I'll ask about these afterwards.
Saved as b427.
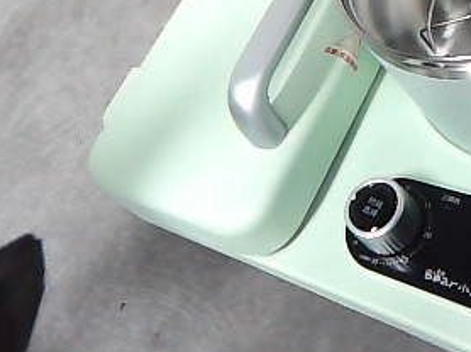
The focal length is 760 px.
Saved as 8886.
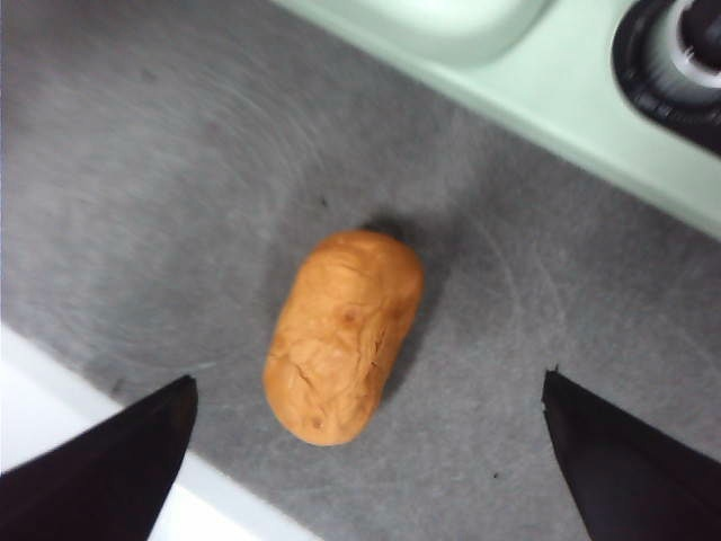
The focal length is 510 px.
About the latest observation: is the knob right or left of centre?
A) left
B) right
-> B) right
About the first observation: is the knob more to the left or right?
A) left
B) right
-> B) right
